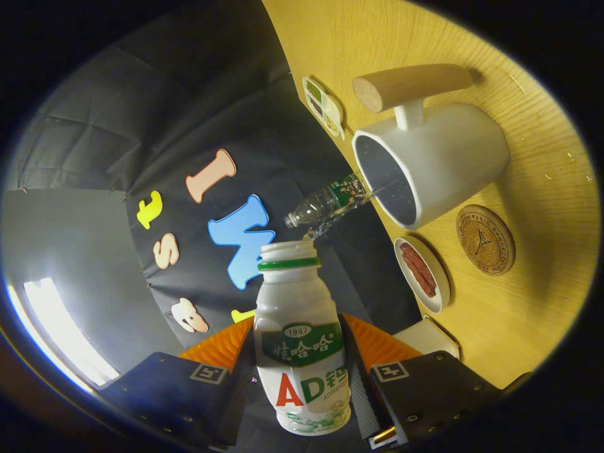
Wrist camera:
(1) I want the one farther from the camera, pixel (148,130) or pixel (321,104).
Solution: Pixel (148,130)
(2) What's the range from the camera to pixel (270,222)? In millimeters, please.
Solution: About 758 mm
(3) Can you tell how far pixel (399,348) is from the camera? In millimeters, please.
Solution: About 80 mm
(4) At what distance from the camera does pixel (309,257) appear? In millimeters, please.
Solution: About 112 mm
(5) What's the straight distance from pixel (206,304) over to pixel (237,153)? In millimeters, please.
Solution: About 790 mm
